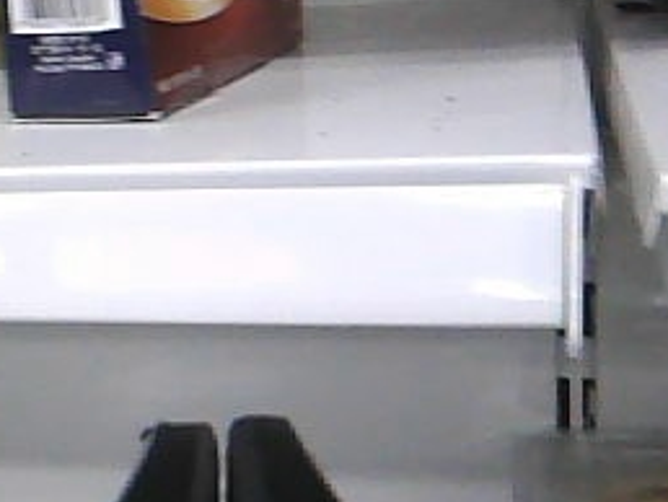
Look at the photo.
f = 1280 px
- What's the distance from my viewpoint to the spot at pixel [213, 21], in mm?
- Somewhere near 365 millimetres.
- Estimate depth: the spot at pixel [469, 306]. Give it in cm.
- Maybe 25.9 centimetres.
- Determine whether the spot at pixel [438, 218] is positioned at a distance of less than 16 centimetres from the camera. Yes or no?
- no
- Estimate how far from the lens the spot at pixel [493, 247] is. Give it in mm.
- That's 258 millimetres.
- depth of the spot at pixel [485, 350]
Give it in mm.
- It's about 640 millimetres away.
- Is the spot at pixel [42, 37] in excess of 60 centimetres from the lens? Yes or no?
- no
